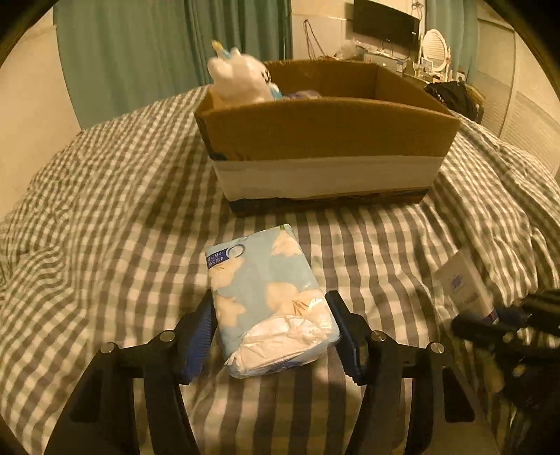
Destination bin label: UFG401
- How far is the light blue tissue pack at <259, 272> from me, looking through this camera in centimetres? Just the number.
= 10.1
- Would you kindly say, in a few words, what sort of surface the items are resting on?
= A striped, wrinkled fabric cover
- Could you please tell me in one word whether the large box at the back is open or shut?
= Open
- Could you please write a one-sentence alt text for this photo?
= A black gripper reaches toward a light blue patterned packet lying in front of a box on rumpled striped fabric.
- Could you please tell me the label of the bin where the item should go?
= The item should go in the bin labelled UFG401.
